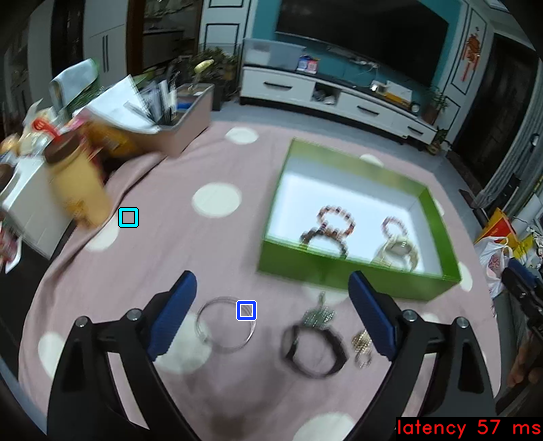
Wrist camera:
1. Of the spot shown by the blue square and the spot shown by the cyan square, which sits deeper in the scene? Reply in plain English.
Probably the spot shown by the cyan square.
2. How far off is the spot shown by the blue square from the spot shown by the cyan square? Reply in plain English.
Close to 8.5 inches.
